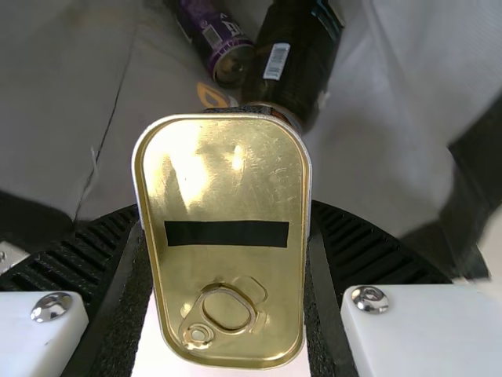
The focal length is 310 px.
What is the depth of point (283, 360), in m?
0.111
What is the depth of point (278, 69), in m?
0.252
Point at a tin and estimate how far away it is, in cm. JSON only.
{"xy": [227, 189], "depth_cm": 9.6}
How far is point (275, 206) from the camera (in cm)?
9.7
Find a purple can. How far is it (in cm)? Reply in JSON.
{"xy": [216, 39], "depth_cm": 29.9}
